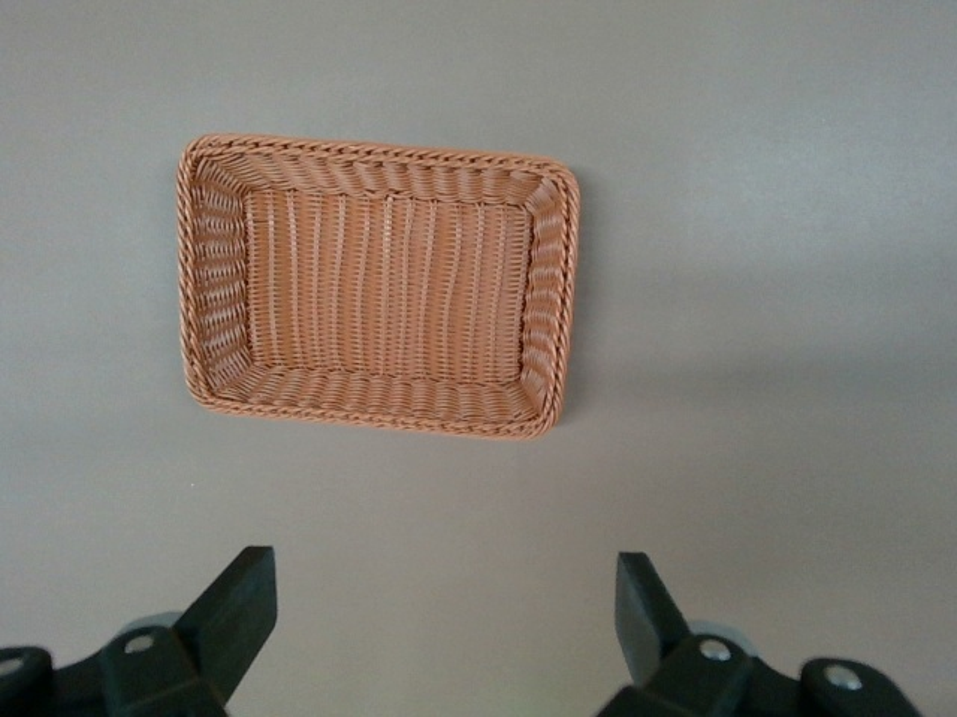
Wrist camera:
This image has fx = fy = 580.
Tell me the actual length of the brown basket. Give it in inches. Round it. Answer: 14 inches.
For a 16 inches opening, is the brown basket narrow enough? Write 1 for yes and 0 for no. Answer: 1
Estimate depth: the brown basket. Give it in inches. Round it. Answer: 22 inches.
